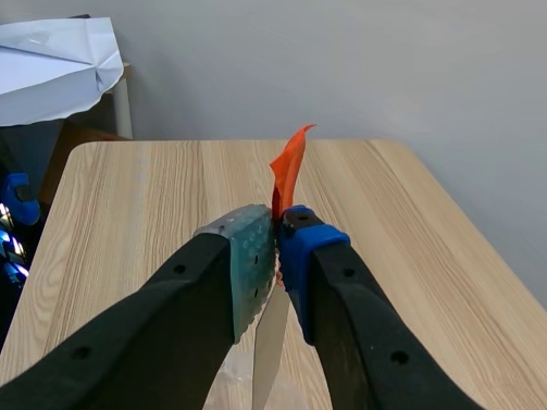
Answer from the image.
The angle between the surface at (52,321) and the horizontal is 0 deg.
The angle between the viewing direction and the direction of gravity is 53 deg.
